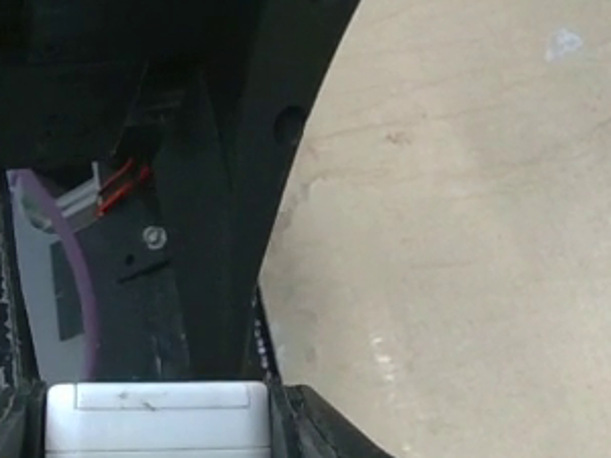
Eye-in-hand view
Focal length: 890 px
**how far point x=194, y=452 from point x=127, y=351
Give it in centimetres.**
about 36.2 cm

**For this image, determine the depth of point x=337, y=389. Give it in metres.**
about 0.427 m

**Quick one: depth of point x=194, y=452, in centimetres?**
about 13.2 cm

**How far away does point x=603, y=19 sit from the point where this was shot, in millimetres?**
about 425 mm

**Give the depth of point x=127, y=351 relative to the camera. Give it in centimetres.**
about 48.3 cm

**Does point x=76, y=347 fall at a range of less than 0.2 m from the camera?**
no

